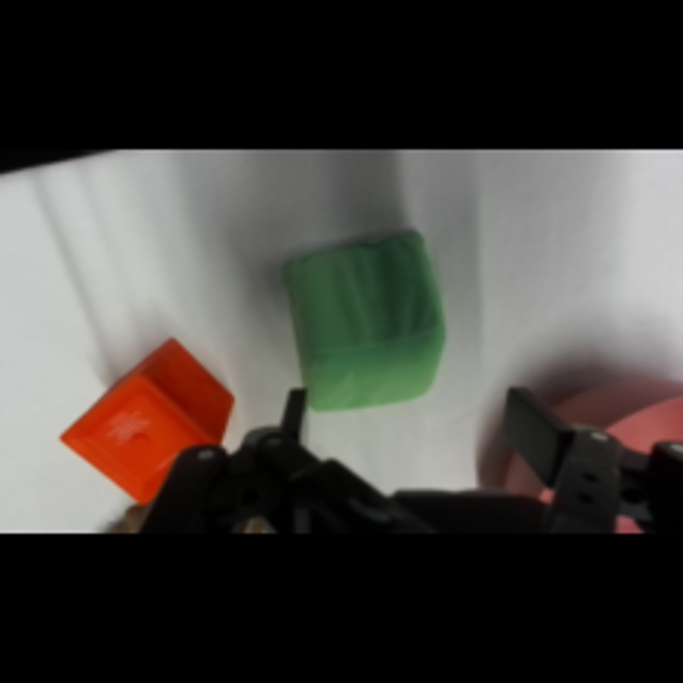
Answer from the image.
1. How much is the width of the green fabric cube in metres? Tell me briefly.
0.07m wide.
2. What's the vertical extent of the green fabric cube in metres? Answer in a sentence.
I'd say 0.05m.
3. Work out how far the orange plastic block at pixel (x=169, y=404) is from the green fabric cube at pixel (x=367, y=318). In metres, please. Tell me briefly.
Somewhere around 0.11m.
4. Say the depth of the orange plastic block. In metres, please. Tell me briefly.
About 0.18m from the camera.
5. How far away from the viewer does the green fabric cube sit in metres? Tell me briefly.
Close to 0.19m.
